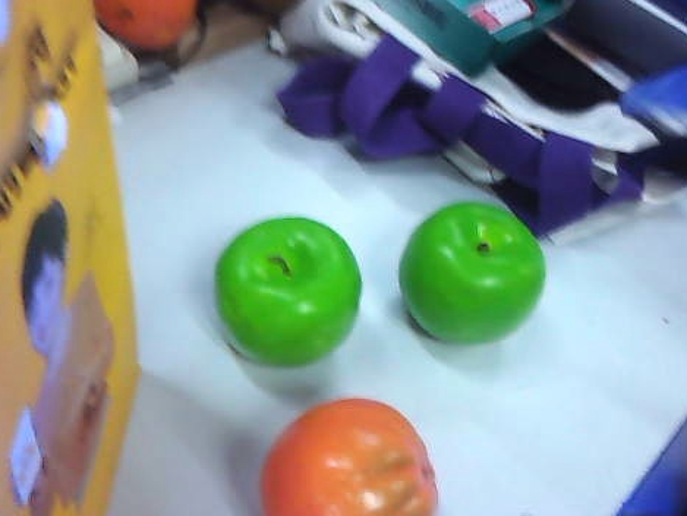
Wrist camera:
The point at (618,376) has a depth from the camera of 40.9 centimetres.
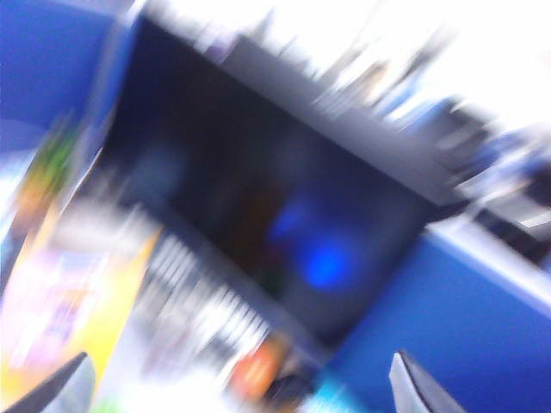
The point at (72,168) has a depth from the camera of 82.2 centimetres.
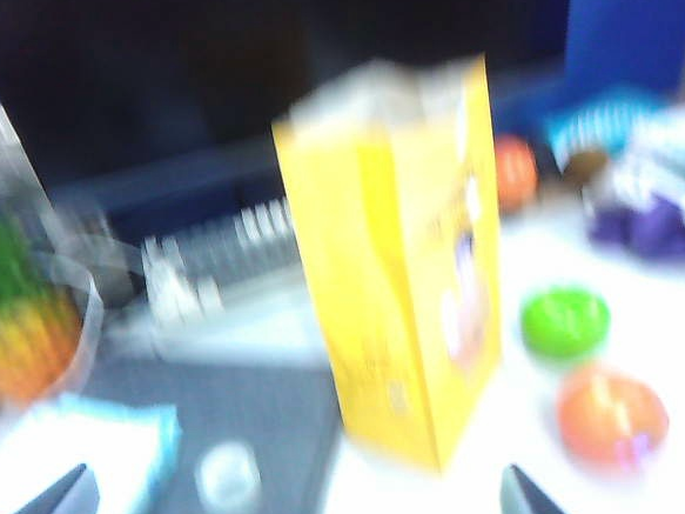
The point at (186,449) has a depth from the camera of 44.5 centimetres.
